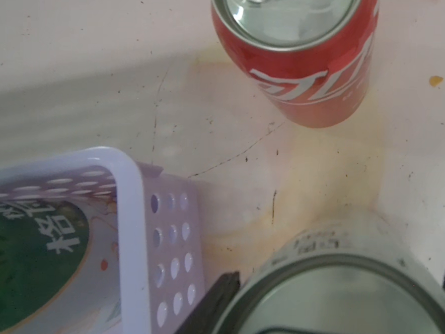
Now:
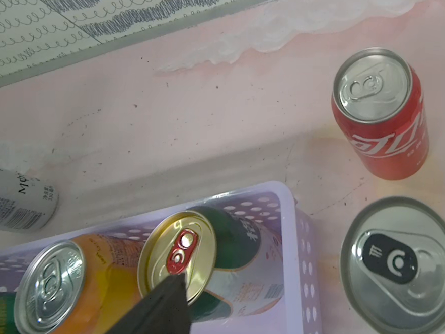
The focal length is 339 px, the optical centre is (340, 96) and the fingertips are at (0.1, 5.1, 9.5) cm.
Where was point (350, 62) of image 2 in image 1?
out of view
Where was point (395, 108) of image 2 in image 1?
[331, 25]
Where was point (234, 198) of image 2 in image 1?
[36, 175]
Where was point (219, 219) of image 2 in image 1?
out of view
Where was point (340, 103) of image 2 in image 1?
[227, 10]
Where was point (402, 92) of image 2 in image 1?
out of view
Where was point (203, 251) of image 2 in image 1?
out of view
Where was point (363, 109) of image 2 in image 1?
[272, 22]
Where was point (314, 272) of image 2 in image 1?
[196, 264]
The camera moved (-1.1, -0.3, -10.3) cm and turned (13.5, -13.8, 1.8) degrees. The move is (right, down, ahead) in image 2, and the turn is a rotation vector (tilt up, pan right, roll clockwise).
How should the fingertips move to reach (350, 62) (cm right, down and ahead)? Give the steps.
In image 1: out of view, so can't triangulate
Depth by eye ≈ 24.0 cm
Right of the camera ≈ 0.7 cm
Down from the camera ≈ -2.2 cm
Offset = (right, down, depth) - fingertips = (0.7, -2.2, 24.0) - (0.1, 5.1, 9.5) = (0.6, -7.3, 14.5) cm
Between the fingers? no
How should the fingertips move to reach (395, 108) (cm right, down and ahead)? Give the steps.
In image 1: (331, 25)
Lens distortion: small
With the camera's turn undone = (331, 25) rotated by (-13.5, 13.8, -1.8) degrees = (412, 105)
Parallax in x = 412 - 395 = 17 px
Pixels from centre = 412 - 340 = 72 px
Depth = (focal length × move right - pixels from centre × move ahead) / parallax = (339 × (-1.1) - 72 × (-10.3)) / 17 = (-372.9 - (-741.6)) / 17 = 368.7 / 17 = 21.7 cm
Right of the camera = (x - centre x) × depth / focal length = (395 - 340) × 21.7 / 339 = 3.5 cm
Down from the camera = (y - centre y) × depth / focal length = (108 - 96) × 21.7 / 339 = 0.8 cm
Offset = (right, down, depth) - fingertips = (3.5, 0.8, 21.7) - (0.1, 5.1, 9.5) = (3.4, -4.3, 12.2) cm
Between the fingers? no
